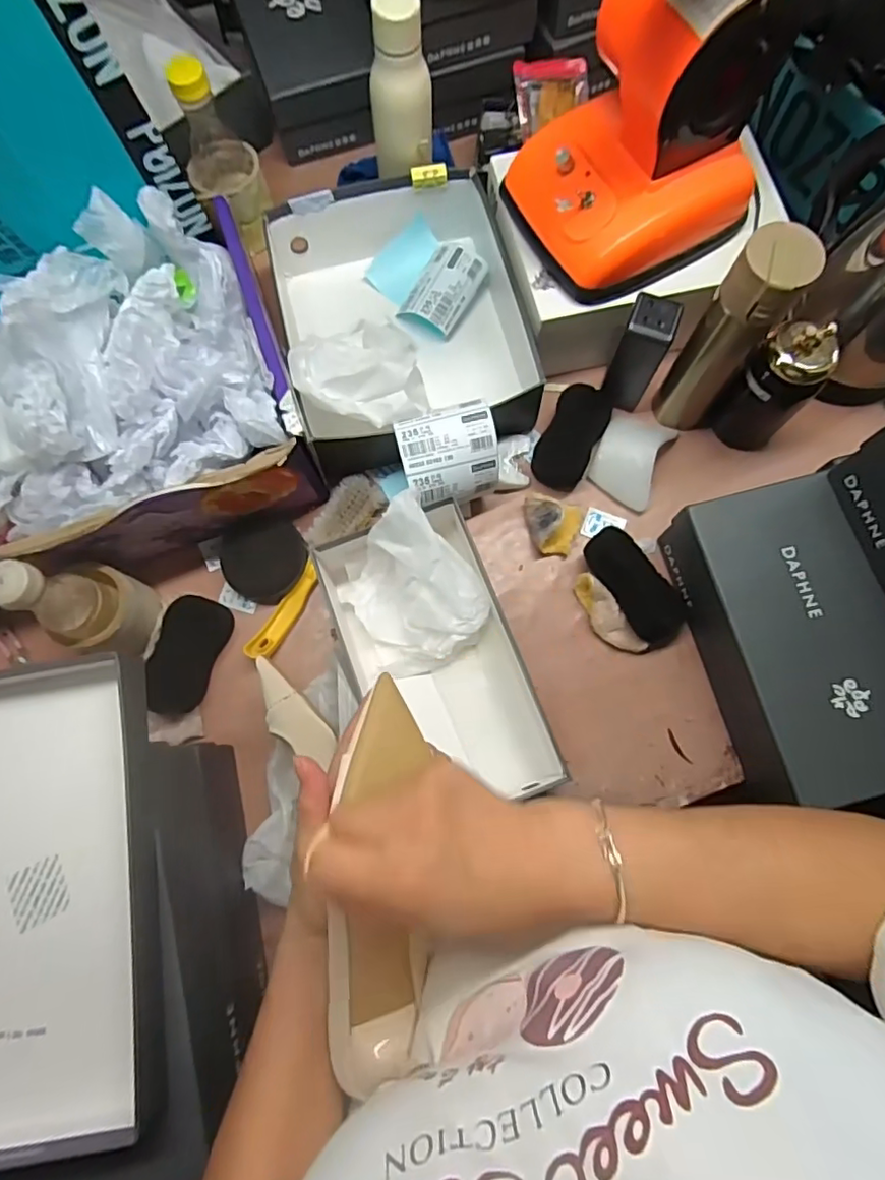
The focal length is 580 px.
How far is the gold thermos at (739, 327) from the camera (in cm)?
57.6
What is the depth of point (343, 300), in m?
0.622
